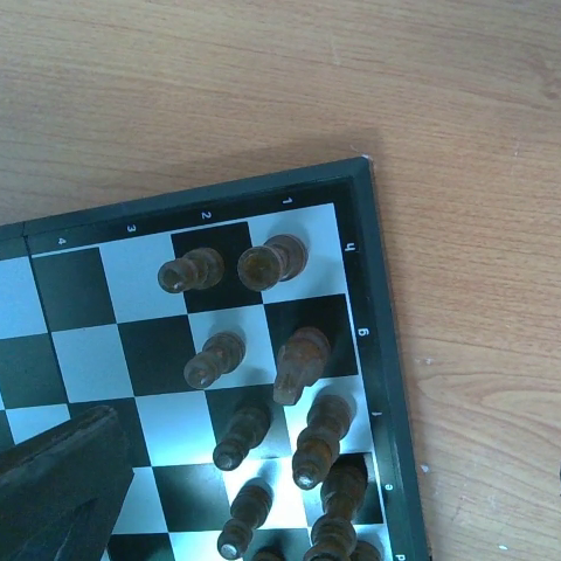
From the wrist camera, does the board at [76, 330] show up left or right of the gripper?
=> In this image, the board at [76, 330] sits on the gripper's left.
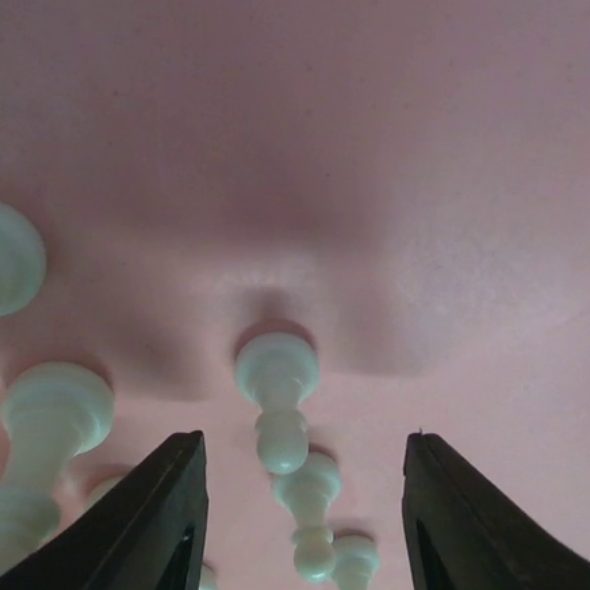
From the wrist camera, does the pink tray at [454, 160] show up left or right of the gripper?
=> In this image, the pink tray at [454, 160] sits on the gripper's right.
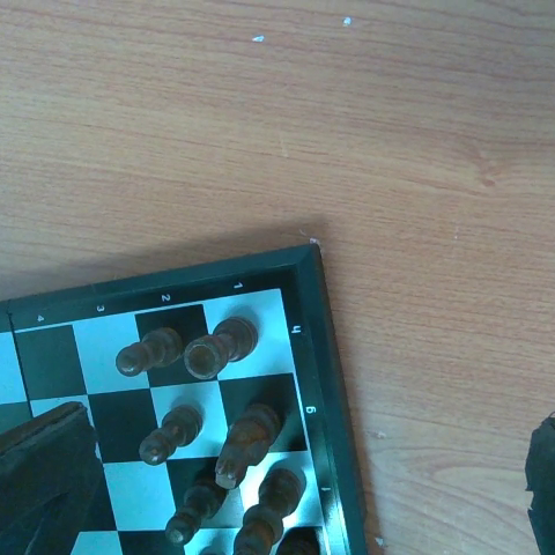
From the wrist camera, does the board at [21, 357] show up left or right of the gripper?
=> In this image, the board at [21, 357] sits on the gripper's left.
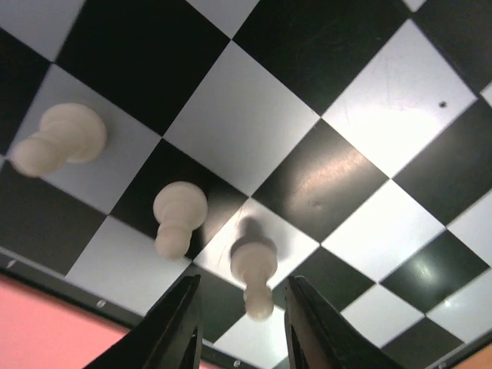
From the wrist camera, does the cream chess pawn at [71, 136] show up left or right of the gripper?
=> In this image, the cream chess pawn at [71, 136] sits on the gripper's left.
